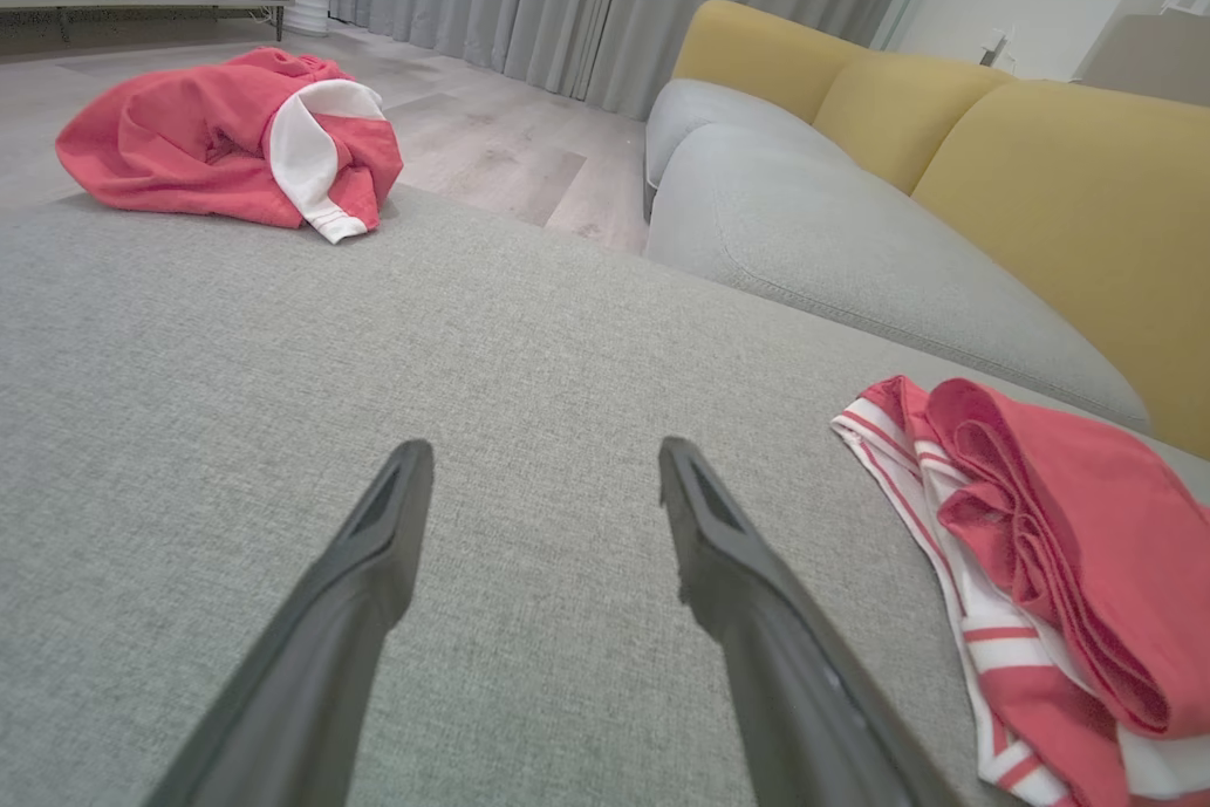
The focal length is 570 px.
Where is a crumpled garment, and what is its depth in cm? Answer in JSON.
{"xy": [226, 139], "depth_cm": 31.2}
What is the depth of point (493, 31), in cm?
325.8
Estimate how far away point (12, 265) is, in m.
0.238
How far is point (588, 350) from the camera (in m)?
0.277
